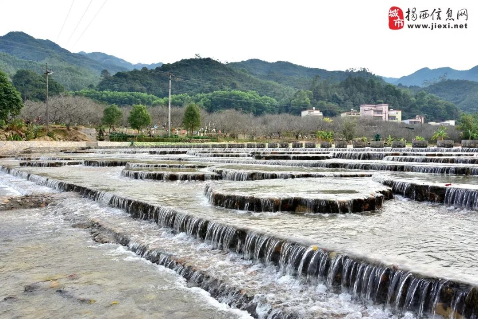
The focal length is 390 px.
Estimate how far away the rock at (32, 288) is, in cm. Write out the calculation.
Edges: (23, 290), (39, 285)
Real size ≈ 20.9 cm
Size in the image = √((39 − 23)² + (290 − 285)²) = 17 px
Depth = focal length × real size ÷ size in the image = 390 × 20.9 ÷ 17 = 479.5 cm
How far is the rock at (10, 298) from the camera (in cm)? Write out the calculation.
Edges: (3, 298), (17, 298)
Real size ≈ 17.2 cm
Size in the image = 17 − 3 = 14 px
Depth = focal length × real size ÷ size in the image = 390 × 17.2 ÷ 14 = 479.1 cm
